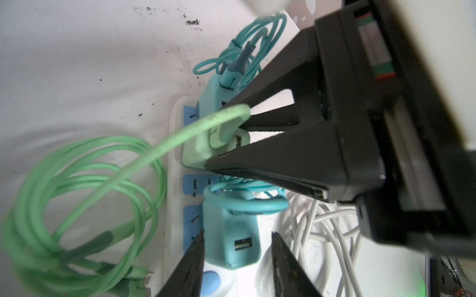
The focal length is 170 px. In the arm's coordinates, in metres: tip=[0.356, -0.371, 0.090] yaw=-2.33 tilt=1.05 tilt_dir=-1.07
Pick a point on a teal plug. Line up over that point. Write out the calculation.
Teal plug: at (231, 231)
Going straight down, the gripper lands at: (229, 239)
Error right in the image ≈ 0.002 m
Error up in the image ≈ 0.004 m
Image right, in the arm's axes = (cos(yaw), sin(yaw)) = (cos(-2.33), sin(-2.33)) = (-0.688, -0.725)
Image up, in the arm's axes = (-sin(yaw), cos(yaw)) = (0.725, -0.688)
Move = error right × image right + error up × image up = 0.002 × (-0.688, -0.725) + 0.004 × (0.725, -0.688) = (0.002, -0.004) m
Goal = tip + move = (0.356, -0.371) + (0.002, -0.004) = (0.358, -0.375) m
Length of the move = √(0.002² + (-0.004)²) = 0.004 m
Lined up before the move (within 0.02 m)? 0.004 < 0.02, so yes
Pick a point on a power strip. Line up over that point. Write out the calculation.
Power strip: at (175, 180)
Going straight down, the gripper lands at: (229, 239)
Error right in the image ≈ -0.031 m
Error up in the image ≈ 0.044 m
Image right, in the arm's axes = (cos(yaw), sin(yaw)) = (cos(-2.33), sin(-2.33)) = (-0.688, -0.725)
Image up, in the arm's axes = (-sin(yaw), cos(yaw)) = (0.725, -0.688)
Move = error right × image right + error up × image up = -0.031 × (-0.688, -0.725) + 0.044 × (0.725, -0.688) = (0.053, -0.008) m
Goal = tip + move = (0.356, -0.371) + (0.053, -0.008) = (0.409, -0.379) m
Length of the move = √(0.053² + (-0.008)²) = 0.054 m
Lined up before the move (within 0.02 m)? 0.054 ≥ 0.02, so no
